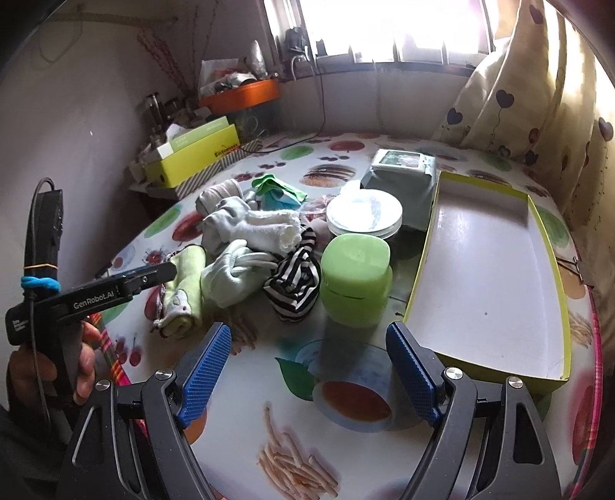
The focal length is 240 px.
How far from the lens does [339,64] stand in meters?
0.540

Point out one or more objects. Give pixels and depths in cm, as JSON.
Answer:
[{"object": "yellow tray", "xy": [496, 269], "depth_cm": 19.0}]

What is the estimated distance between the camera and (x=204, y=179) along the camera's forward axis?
20.68 inches

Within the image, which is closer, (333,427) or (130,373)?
(333,427)

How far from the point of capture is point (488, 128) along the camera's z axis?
14.62 inches

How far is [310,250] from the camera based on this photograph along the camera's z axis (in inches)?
9.69

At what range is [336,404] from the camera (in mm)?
145

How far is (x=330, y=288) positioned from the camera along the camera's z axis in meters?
0.165

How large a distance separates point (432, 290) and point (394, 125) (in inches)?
23.21

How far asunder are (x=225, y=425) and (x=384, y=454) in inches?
4.62

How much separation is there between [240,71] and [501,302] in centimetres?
94.3

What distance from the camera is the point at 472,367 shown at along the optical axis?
113 mm

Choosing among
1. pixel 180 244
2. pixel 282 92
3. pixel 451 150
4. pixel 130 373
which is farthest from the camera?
pixel 282 92

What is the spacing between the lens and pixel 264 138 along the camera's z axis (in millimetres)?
731

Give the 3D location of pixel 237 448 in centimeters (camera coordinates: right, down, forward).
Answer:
(-5.0, 13.5, 12.7)

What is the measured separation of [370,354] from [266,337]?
0.089m

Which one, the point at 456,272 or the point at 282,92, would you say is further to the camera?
the point at 282,92

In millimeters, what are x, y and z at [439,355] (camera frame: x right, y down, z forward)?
(84, 59, 124)
